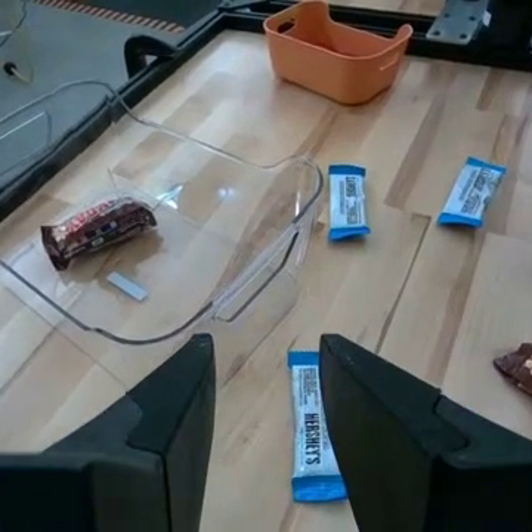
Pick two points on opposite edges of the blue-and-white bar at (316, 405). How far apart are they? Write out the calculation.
Physical size ≈ 9.2 cm
Opposite edges: (315, 350), (319, 501)
Apparent size = sqrt((319 - 315)^2 + (501 - 350)^2) = 151 px
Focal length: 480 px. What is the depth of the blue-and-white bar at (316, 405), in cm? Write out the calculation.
Depth = focal length * physical size / apparent size = 480 * 9.2 / 151 = 29.2 cm
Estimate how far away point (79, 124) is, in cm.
52.3
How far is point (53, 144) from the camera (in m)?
0.503
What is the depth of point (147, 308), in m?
0.373
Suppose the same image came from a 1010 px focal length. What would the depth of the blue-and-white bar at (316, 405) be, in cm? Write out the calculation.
Depth = focal length * physical size / apparent size = 1010 * 9.2 / 151 = 61.5 cm
